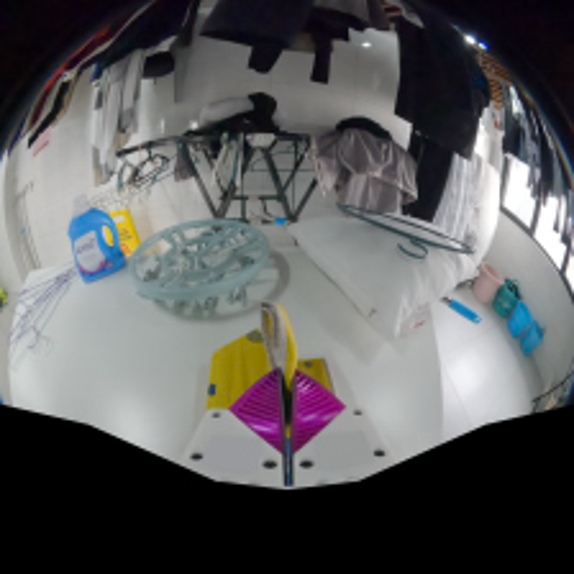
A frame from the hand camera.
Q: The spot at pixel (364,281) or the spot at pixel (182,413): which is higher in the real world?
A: spot at pixel (364,281)
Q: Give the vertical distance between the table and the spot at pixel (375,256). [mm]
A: 122
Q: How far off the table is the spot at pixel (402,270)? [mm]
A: 125
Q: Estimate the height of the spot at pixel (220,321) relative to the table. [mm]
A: 0
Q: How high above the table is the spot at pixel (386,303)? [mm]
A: 86
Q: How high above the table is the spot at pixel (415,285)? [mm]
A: 112
